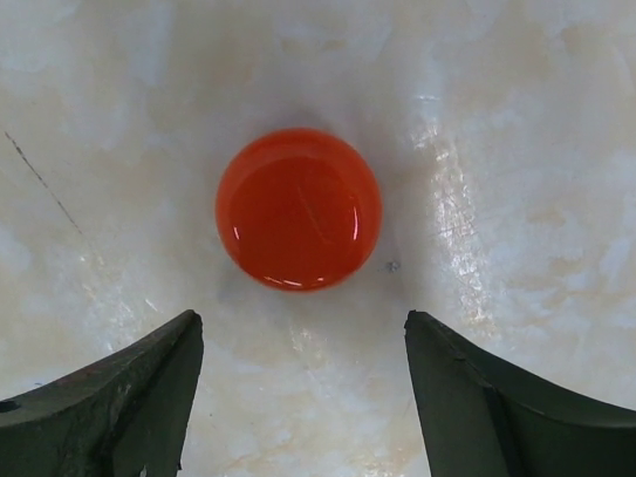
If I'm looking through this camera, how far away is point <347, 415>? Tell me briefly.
Maybe 17.0 centimetres.

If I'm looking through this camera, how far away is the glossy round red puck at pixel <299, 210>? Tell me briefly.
Maybe 12.8 centimetres.

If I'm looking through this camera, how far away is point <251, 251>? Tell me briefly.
Maybe 13.3 centimetres.

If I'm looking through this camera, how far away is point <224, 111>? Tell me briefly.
Maybe 14.2 centimetres.

